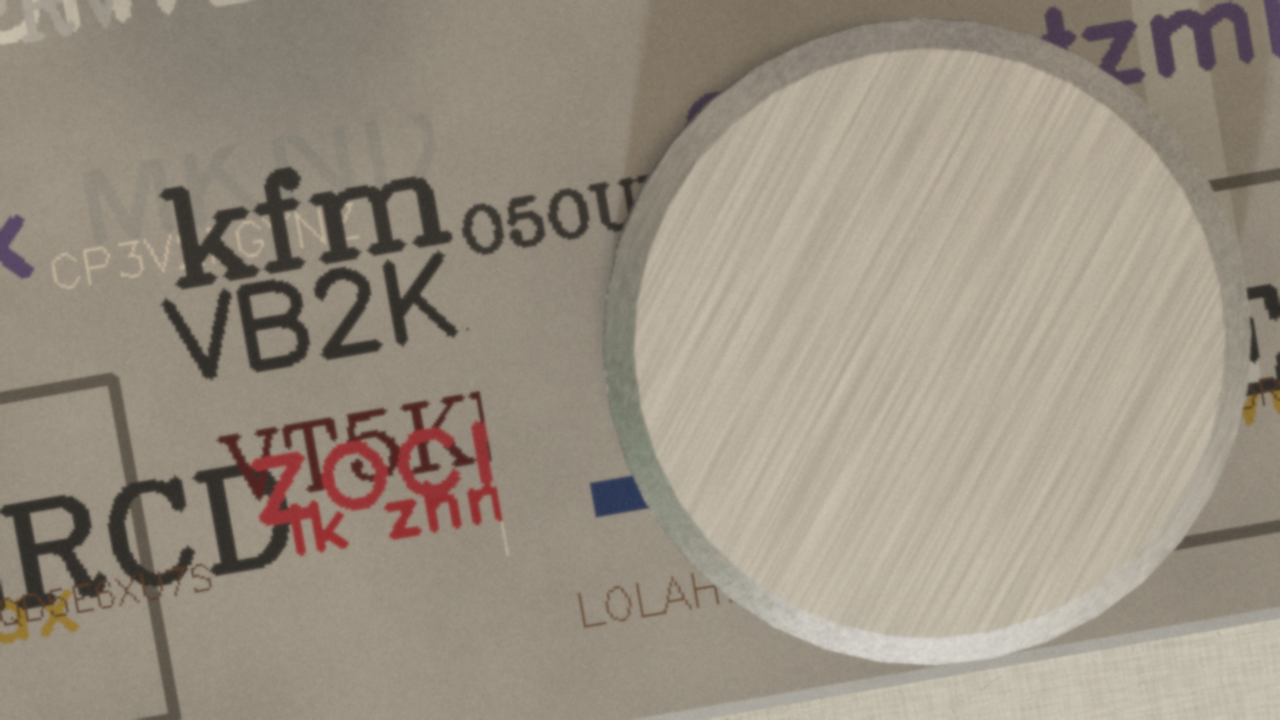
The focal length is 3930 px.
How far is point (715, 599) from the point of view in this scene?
21.62 inches

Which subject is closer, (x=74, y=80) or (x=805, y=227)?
(x=805, y=227)

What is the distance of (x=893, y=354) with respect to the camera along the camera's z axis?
51.2cm

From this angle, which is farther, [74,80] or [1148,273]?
[74,80]

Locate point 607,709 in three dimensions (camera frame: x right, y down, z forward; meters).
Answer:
(-0.005, 0.049, 0.550)

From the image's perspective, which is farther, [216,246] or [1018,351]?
[216,246]

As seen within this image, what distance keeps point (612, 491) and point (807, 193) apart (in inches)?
2.38

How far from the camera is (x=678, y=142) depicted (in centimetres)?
51.4

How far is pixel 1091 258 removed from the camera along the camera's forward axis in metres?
0.511

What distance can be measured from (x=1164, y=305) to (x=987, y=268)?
0.024 meters

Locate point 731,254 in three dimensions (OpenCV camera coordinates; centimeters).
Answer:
(1.2, -1.4, 51.1)

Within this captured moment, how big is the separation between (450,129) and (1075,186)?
90 millimetres

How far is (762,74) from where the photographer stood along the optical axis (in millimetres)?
513

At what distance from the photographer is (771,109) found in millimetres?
510

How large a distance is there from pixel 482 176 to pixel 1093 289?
89 millimetres

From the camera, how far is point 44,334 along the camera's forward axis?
54.7 centimetres

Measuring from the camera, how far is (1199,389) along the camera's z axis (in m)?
0.512

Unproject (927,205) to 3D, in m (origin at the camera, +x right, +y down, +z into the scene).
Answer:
(0.037, -0.020, 0.511)

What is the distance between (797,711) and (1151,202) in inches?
30.76

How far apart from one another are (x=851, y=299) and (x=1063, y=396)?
1.20 inches

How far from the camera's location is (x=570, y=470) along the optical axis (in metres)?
0.548
